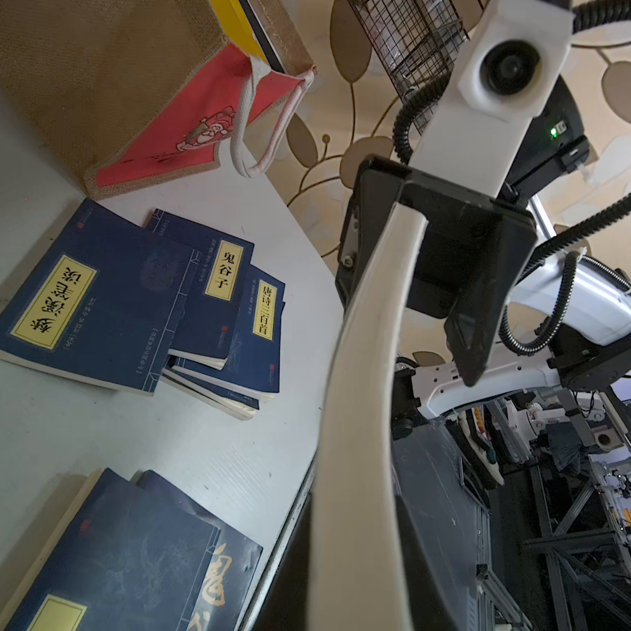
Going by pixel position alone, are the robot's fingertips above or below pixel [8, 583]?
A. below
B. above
B
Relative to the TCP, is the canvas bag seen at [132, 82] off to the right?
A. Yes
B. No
B
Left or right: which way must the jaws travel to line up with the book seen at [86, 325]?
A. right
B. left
B
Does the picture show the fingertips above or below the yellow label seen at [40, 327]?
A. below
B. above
A
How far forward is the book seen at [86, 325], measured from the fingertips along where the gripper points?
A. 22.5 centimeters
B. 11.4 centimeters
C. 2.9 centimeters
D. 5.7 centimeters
A
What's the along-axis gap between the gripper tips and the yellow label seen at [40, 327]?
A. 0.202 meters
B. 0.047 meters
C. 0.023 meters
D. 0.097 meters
A
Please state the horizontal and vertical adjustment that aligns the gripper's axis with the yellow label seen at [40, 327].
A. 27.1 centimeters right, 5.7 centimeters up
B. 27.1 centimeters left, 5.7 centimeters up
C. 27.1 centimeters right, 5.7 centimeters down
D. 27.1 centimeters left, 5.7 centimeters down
D
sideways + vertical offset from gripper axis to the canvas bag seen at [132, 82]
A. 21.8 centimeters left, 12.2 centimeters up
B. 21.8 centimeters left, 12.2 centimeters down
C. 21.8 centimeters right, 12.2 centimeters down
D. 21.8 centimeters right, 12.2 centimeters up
A
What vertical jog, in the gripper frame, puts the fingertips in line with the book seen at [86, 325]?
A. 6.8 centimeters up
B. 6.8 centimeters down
B
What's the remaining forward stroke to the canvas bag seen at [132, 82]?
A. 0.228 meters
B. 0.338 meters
B
